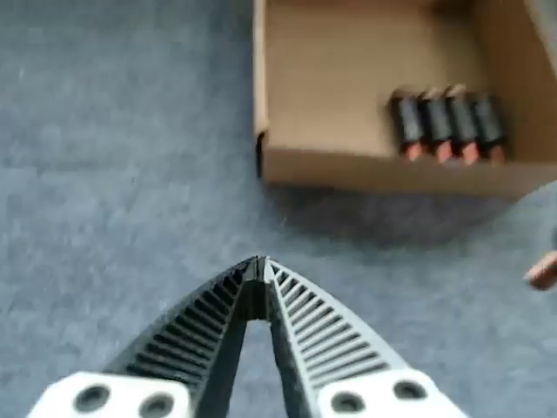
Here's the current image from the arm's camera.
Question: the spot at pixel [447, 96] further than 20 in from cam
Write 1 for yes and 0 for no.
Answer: 0

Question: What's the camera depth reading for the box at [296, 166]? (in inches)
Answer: 8.8

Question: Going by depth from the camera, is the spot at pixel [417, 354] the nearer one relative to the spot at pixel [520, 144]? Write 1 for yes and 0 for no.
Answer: 1

